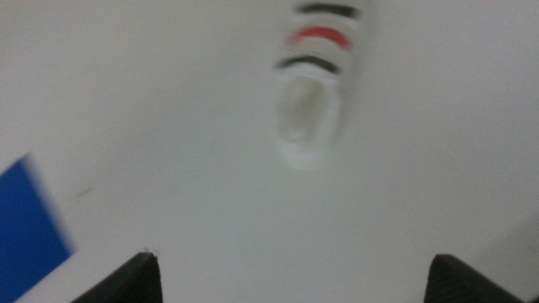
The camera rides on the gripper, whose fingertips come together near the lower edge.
forward gap from the fingertips along the gripper's pointing direction to the white sneaker at (x=310, y=91) - 173 mm
the white sneaker at (x=310, y=91) horizontal offset from tool tip - right: 21 mm
